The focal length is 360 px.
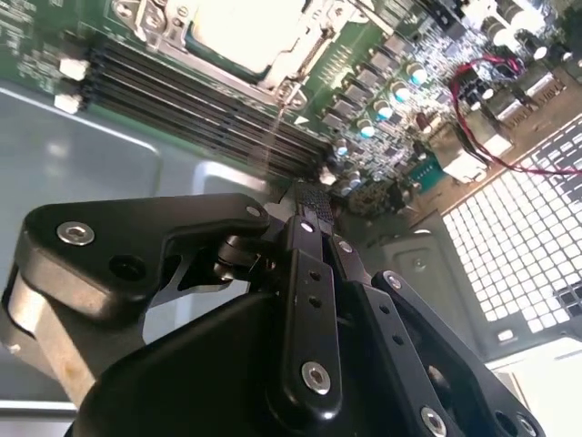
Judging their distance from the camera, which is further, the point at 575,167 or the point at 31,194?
the point at 575,167

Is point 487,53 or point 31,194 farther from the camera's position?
point 487,53

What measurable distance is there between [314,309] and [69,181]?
148 mm

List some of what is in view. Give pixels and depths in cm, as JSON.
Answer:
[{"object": "metal cpu cover", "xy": [301, 68], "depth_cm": 18.4}, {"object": "silver-tan cpu", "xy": [238, 33], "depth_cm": 16.4}, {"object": "perforated back panel", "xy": [527, 237], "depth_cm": 18.9}, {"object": "thin locking lever", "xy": [273, 137], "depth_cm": 22.0}]

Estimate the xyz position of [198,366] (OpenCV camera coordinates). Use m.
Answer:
(-0.016, 0.026, 0.063)

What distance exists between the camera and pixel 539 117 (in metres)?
0.200

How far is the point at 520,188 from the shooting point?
200mm

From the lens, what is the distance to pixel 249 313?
0.264ft

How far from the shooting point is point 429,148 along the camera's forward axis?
0.238 m

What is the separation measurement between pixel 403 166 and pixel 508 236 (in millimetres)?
81

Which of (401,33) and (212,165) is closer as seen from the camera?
(401,33)

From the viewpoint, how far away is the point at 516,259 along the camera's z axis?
0.191 m

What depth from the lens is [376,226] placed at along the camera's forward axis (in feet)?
0.937

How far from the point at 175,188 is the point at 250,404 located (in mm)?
161

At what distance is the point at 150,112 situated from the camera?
19.9 cm

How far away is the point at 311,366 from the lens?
0.065 m

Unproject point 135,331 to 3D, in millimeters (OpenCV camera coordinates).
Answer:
(-30, 22, 69)

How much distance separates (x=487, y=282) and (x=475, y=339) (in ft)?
0.105
